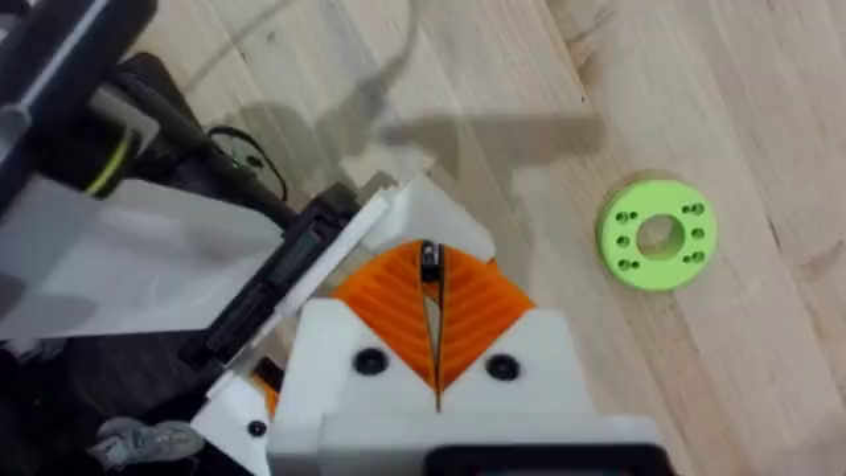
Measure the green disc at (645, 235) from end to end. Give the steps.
Actual span ≈ 9.0 cm
Endpoints: (598, 235), (715, 235)
Span in the image = 715 - 598 = 117 px
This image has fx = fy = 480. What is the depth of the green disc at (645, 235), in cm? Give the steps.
Distance from the camera = focal length * actual span / span in the image = 480 * 9.0 / 117 = 36.9 cm
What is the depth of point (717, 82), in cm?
37.5
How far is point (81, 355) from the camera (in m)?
1.371
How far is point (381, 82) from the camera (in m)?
0.385
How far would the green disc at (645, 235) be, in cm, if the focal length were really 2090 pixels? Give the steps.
Distance from the camera = focal length * actual span / span in the image = 2090 * 9.0 / 117 = 160.8 cm
